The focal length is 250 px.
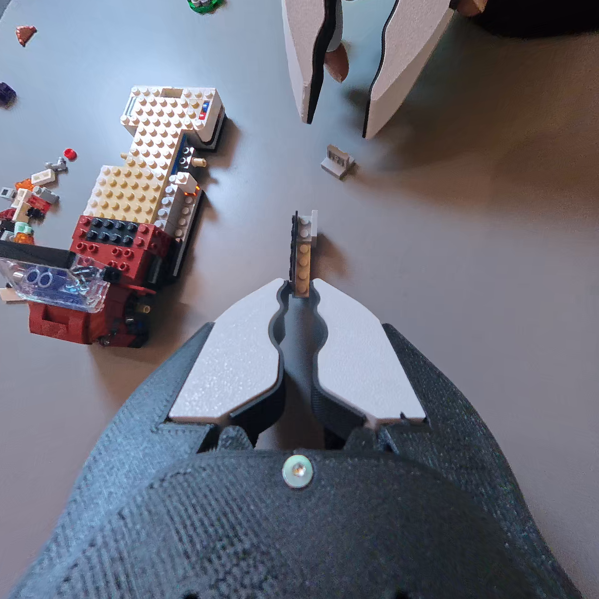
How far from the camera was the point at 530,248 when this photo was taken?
0.142 m

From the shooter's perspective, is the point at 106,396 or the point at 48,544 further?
the point at 106,396

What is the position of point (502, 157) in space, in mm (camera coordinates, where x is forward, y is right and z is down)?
(155, 125, -88)

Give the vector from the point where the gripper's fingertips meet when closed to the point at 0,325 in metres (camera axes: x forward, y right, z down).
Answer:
(0.030, -0.206, 0.027)

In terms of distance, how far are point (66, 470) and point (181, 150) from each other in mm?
210

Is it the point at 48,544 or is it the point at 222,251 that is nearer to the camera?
the point at 48,544

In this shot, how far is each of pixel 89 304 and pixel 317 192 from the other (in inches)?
5.62

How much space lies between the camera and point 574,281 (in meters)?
0.135

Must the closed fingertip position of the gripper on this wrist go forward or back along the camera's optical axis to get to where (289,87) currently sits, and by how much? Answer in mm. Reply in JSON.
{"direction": "forward", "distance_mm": 44}

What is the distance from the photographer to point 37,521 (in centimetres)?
14.2

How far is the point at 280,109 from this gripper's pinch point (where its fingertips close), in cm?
13.7

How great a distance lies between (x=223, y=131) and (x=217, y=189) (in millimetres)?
49

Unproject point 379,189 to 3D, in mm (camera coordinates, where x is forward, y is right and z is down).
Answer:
(161, 51, -70)

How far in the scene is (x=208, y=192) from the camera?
0.177 metres

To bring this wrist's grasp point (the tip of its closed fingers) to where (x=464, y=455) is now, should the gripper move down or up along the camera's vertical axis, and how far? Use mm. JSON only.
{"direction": "down", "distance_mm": 44}

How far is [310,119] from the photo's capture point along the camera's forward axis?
153mm

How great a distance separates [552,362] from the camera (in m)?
0.128

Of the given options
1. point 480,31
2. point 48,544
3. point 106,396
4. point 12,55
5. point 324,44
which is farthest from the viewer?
point 12,55

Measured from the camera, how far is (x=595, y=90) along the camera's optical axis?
0.156m

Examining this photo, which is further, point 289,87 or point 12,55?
point 12,55

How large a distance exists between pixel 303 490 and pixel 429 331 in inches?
4.63

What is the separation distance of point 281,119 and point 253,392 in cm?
19.3

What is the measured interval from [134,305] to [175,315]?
0.023 meters

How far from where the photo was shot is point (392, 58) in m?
0.119

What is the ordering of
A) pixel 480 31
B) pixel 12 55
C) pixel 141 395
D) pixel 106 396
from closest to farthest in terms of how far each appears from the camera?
pixel 141 395
pixel 106 396
pixel 480 31
pixel 12 55

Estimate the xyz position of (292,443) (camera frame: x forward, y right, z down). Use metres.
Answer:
(0.136, -0.004, 0.078)

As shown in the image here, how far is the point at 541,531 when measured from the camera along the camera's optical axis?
11.5 centimetres
